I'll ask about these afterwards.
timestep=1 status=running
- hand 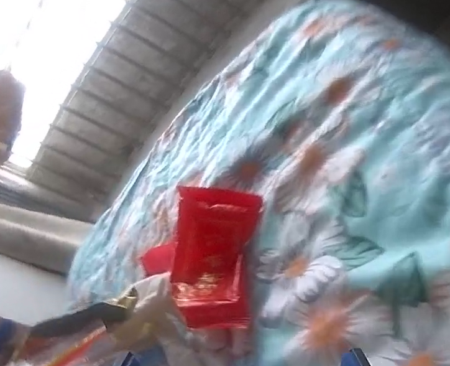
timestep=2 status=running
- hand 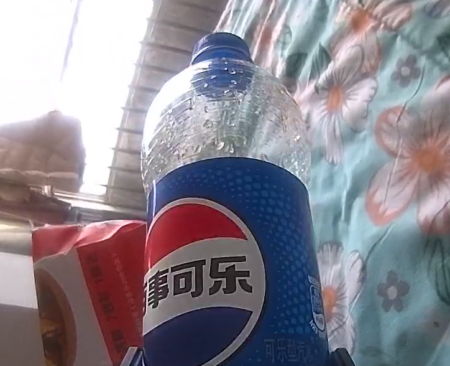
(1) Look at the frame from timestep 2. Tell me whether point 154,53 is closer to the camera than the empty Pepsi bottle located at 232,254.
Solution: no
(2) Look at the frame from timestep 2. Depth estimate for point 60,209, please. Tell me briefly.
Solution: From the lens, point 60,209 is about 191.5 centimetres away.
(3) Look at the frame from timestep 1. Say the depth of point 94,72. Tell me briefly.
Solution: Point 94,72 lies at roughly 224.2 centimetres from the camera.
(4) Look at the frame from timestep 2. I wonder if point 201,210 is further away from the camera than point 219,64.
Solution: no
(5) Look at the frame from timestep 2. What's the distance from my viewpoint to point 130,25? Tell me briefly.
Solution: The distance between the lens and point 130,25 is 226.0 centimetres.
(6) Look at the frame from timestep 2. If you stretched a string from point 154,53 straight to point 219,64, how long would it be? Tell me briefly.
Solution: The straight-line distance between point 154,53 and point 219,64 is 240.7 centimetres.
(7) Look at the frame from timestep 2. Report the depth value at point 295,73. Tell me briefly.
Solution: Measured from the camera, point 295,73 is 33.9 centimetres away.
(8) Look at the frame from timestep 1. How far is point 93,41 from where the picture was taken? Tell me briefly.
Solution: Point 93,41 has a depth from the camera of 213.4 centimetres.
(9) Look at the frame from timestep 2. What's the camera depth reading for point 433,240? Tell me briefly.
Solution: The camera is separated from point 433,240 by 17.5 centimetres.
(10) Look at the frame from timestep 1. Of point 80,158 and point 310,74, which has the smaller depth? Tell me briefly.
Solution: Out of point 80,158 and point 310,74, closest to the camera is point 310,74.
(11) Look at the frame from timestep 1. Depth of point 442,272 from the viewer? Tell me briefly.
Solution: The estimated depth of point 442,272 from the camera is 14.0 centimetres.
